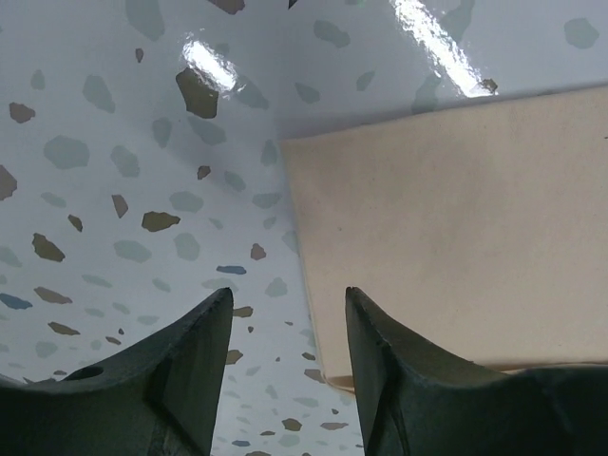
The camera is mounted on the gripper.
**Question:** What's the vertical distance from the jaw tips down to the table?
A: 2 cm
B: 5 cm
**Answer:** B

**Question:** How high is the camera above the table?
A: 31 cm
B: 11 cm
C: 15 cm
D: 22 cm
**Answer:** C

